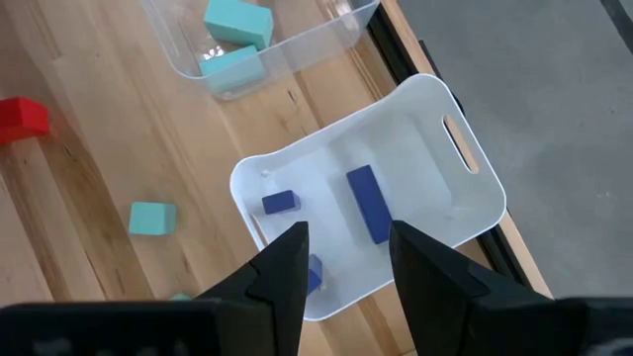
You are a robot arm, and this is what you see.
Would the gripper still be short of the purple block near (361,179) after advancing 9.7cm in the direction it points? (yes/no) Yes.
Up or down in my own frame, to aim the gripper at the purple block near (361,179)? Move down.
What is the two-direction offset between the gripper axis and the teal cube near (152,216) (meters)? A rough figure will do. Go 0.17m to the left and 0.08m down.
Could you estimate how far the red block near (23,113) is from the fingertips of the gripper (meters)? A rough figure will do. My estimate: 0.36m.
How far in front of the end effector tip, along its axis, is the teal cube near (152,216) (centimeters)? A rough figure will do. Roughly 17cm ahead of the tips.
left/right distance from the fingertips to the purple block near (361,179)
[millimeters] It comes to 27mm to the right.
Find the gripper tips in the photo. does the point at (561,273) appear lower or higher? The point at (561,273) is lower in the photo.
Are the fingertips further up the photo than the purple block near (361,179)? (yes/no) No.
